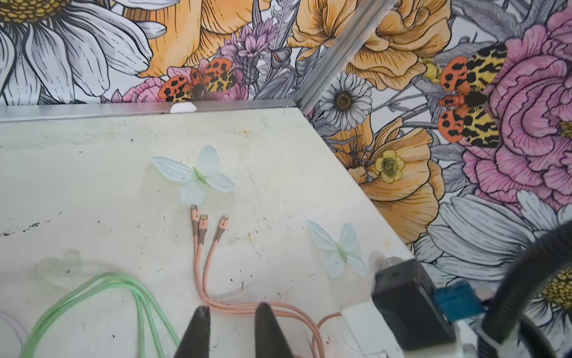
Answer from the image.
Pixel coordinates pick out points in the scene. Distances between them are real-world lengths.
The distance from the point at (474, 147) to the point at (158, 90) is 548 mm.
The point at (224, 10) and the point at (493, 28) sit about 431 mm from each other.
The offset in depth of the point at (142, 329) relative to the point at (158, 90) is -177 mm.
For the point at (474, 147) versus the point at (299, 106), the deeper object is the point at (299, 106).
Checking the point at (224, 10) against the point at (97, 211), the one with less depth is the point at (97, 211).
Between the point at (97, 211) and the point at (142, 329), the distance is 120 mm.
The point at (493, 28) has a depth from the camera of 502 mm.
